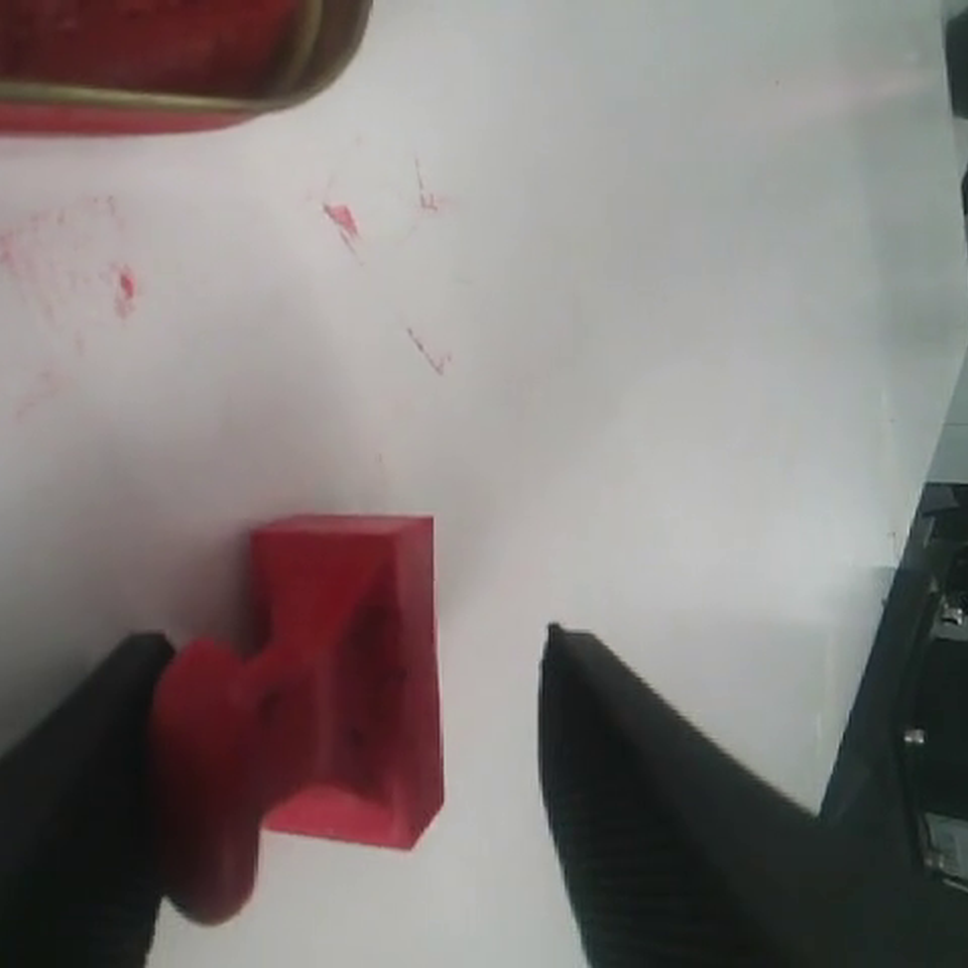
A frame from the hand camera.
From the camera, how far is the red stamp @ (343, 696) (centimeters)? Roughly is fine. 12 centimetres
